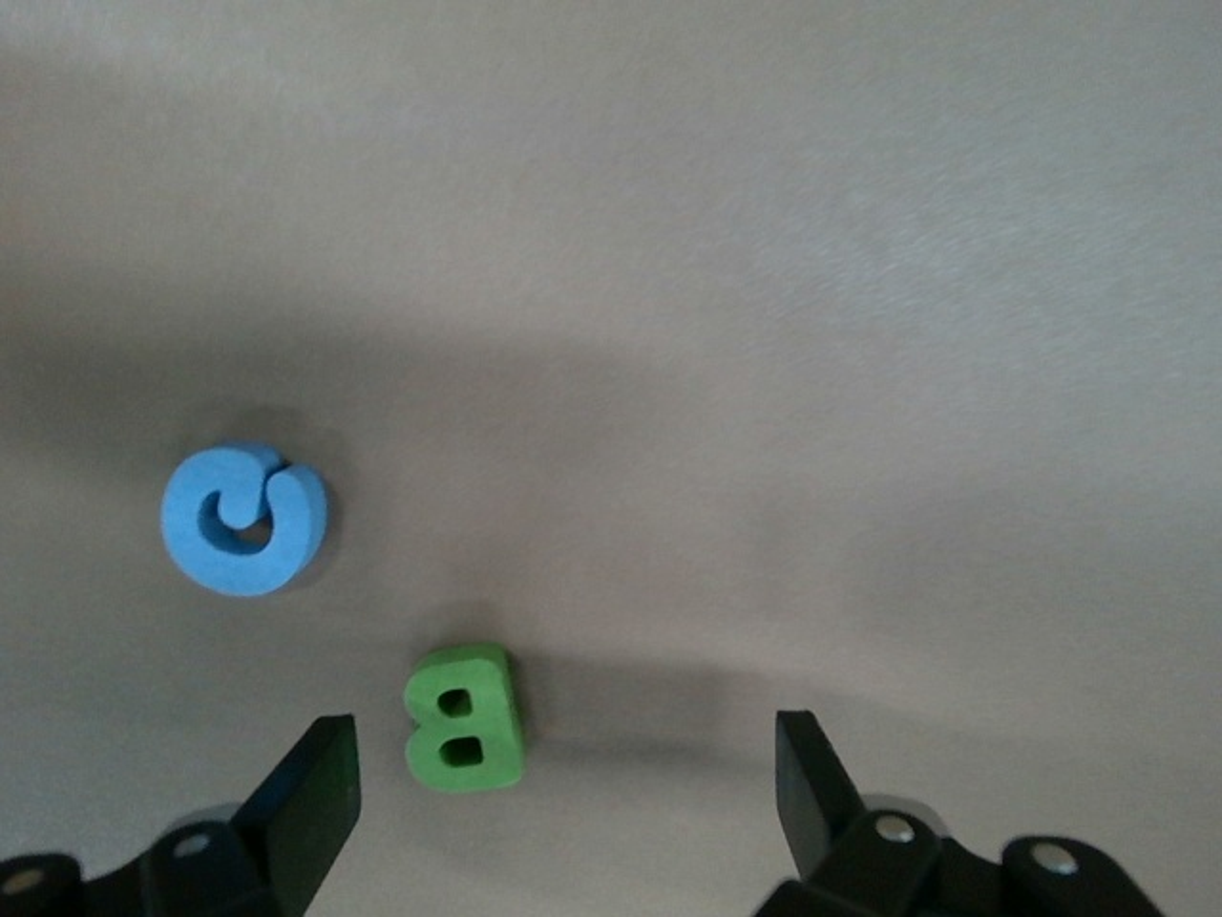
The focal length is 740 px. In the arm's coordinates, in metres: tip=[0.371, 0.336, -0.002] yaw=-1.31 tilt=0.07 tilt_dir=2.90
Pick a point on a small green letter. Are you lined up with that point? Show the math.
Small green letter: at (464, 746)
Going straight down, the gripper lands at: (568, 716)
Error right in the picture ≈ -0.024 m
Error up in the picture ≈ -0.005 m
Picture right, in the arm's axes = (cos(yaw), sin(yaw)) = (cos(-1.31), sin(-1.31)) = (0.258, -0.966)
Picture up, in the arm's axes = (-sin(yaw), cos(yaw)) = (0.966, 0.258)
Move = error right · picture right + error up · picture up = -0.024 · (0.258, -0.966) + (-0.005) · (0.966, 0.258) = (-0.011, 0.022) m
Goal = tip + move = (0.371, 0.336) + (-0.011, 0.022) = (0.360, 0.358) m
Distance to move = √((-0.011)² + 0.022²) = 0.025 m
Lined up (within 0.02 m)? 0.025 ≥ 0.02, so no
